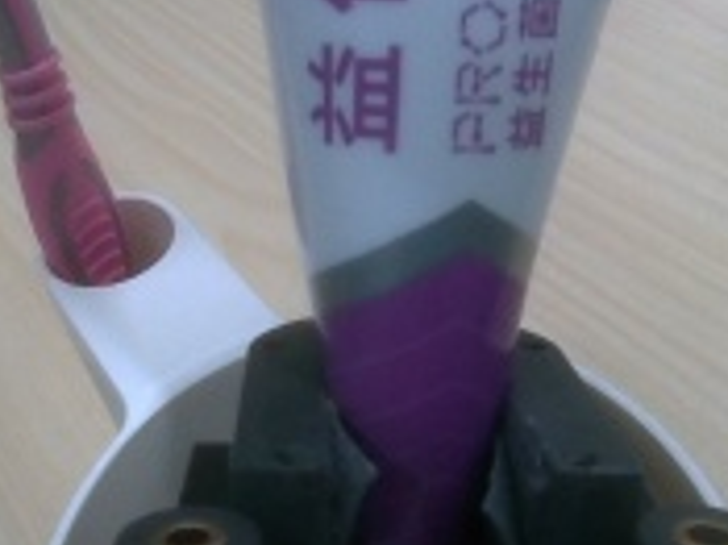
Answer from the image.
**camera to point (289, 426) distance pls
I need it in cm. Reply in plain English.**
Point (289, 426) has a depth from the camera of 8 cm.

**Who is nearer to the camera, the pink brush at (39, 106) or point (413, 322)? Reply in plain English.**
Of the pink brush at (39, 106) and point (413, 322), the lower depth value goes to point (413, 322).

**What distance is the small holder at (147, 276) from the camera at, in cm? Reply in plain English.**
Measured from the camera, the small holder at (147, 276) is 13 cm away.

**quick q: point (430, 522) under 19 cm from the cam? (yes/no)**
Yes

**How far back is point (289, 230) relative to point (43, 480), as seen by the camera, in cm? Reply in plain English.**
The distance from the camera to point (289, 230) exceeds that to point (43, 480) by 6 cm.

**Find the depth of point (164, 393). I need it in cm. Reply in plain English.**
The image puts point (164, 393) at a depth of 9 cm.

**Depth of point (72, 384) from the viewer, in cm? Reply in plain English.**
The camera's distance to point (72, 384) comes out to 24 cm.

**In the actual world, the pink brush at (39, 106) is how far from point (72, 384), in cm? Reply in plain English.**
Measured in 3D, the distance from the pink brush at (39, 106) to point (72, 384) is 14 cm.

